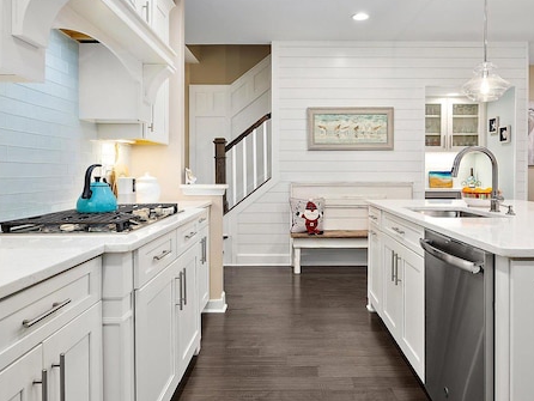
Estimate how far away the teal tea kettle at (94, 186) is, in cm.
214.5
